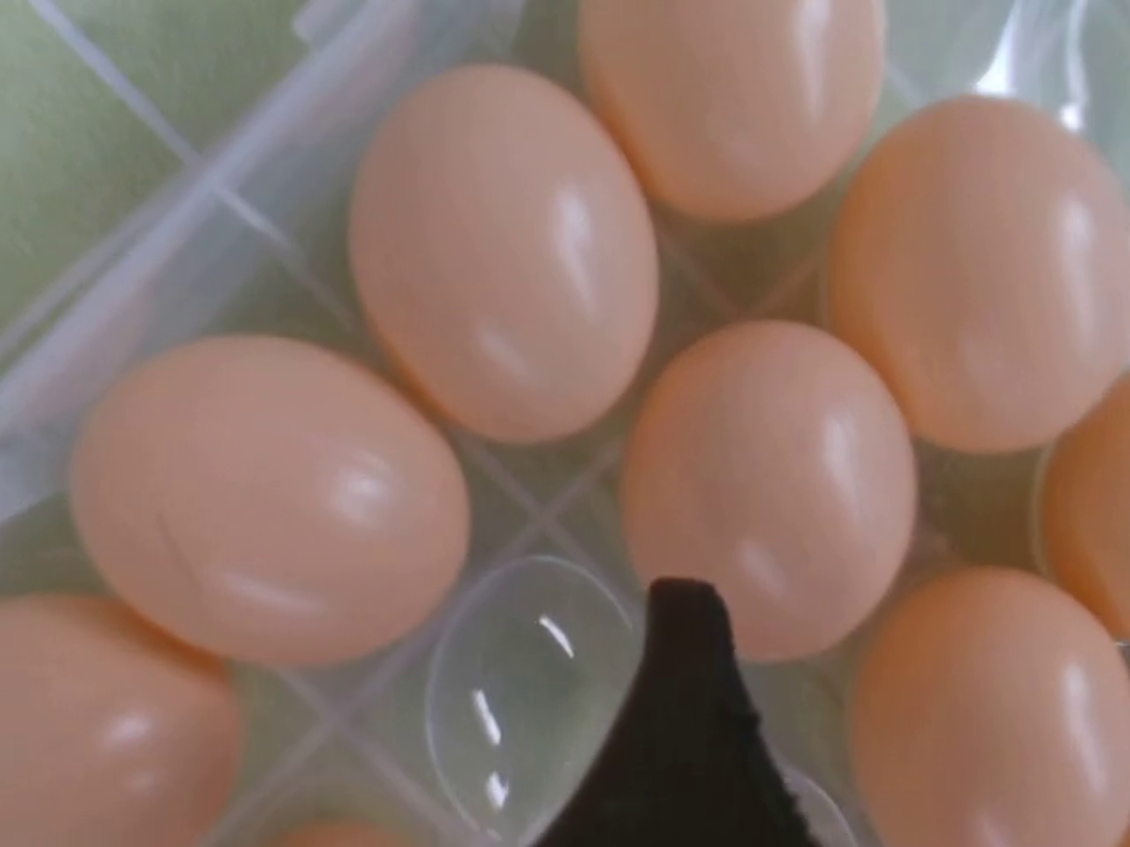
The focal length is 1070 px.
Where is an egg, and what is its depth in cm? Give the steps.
Position in the image: (770, 487)
Opposite edges: (652, 392), (894, 578)
Span in the image = √((894 - 652)² + (578 - 392)²) = 305 px
Real span ≈ 4.4 cm
Depth = focal length × real span / span in the image = 1070 × 4.4 / 305 = 15.4 cm
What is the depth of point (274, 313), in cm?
18.4
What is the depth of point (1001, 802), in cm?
15.6
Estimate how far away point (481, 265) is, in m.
0.14
